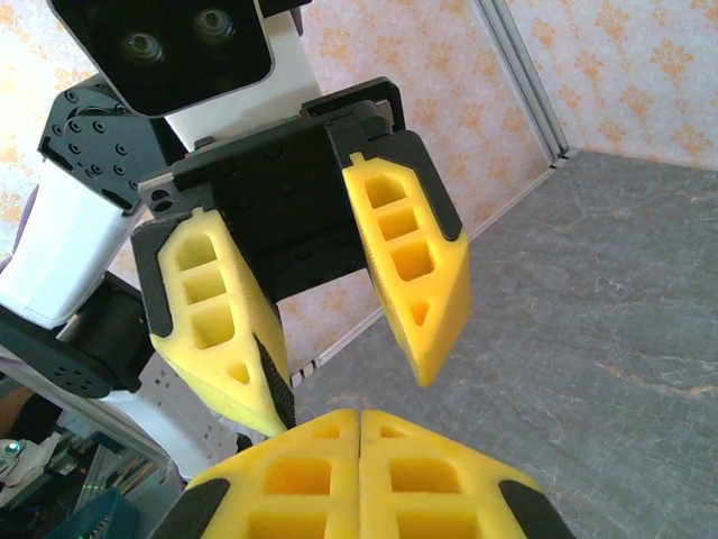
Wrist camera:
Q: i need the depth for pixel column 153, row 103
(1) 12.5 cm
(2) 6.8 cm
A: 1
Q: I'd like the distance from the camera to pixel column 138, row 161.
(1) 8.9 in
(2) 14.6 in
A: 1
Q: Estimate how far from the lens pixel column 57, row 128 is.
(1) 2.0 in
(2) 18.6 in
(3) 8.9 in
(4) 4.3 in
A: 3
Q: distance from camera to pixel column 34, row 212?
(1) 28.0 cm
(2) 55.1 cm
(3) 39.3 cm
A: 1
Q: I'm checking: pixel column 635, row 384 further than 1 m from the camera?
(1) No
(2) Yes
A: 1
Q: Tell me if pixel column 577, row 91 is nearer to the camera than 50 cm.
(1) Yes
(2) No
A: 2
